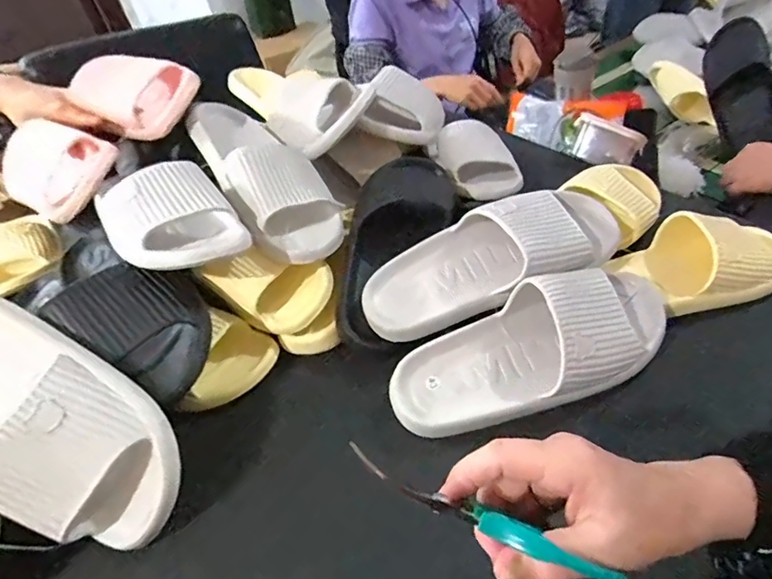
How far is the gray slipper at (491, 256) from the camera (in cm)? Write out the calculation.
Edges: (362, 312), (606, 208)
Physical size across the line of sight ≈ 27.1 cm
Size in the image = √((606 - 362)² + (312 - 208)²) = 265 px
Focal length ≈ 500 px
Depth = focal length · physical size / size in the image = 500 · 27.1 / 265 = 51.1 cm
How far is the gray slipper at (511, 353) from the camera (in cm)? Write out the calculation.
Edges: (388, 393), (663, 303)
Physical size across the line of sight ≈ 26.3 cm
Size in the image = √((663 - 388)² + (393 - 303)²) = 289 px
Depth = focal length · physical size / size in the image = 500 · 26.3 / 289 = 45.5 cm
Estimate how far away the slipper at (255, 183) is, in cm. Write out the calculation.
Edges: (214, 102), (319, 260)
Physical size across the line of sight ≈ 21.7 cm
Size in the image = √((319 - 214)² + (260 - 102)²) = 190 px
Depth = focal length · physical size / size in the image = 500 · 21.7 / 190 = 57.1 cm
